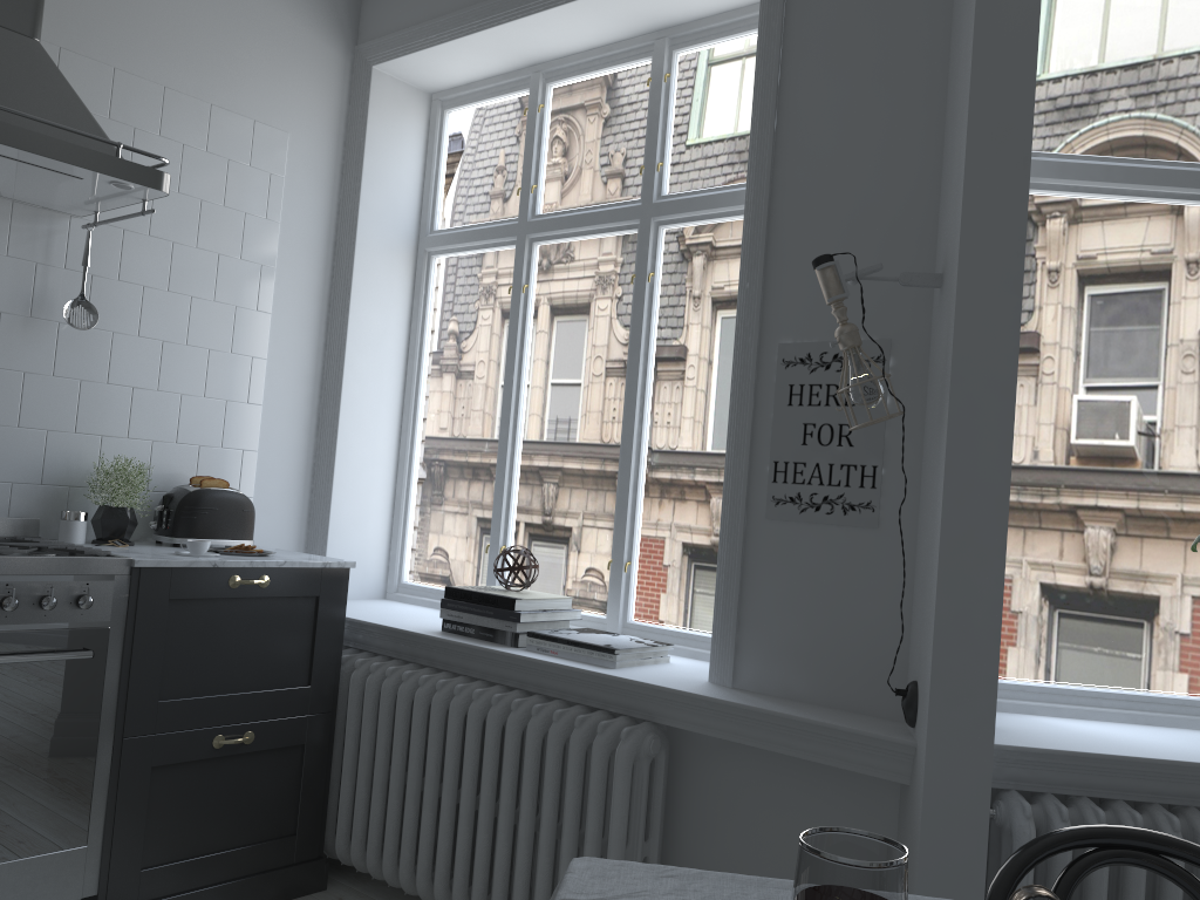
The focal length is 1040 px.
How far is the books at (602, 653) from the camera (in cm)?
305.8
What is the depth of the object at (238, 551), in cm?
325.9
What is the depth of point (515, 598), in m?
3.29
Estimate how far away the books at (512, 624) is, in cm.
329.6
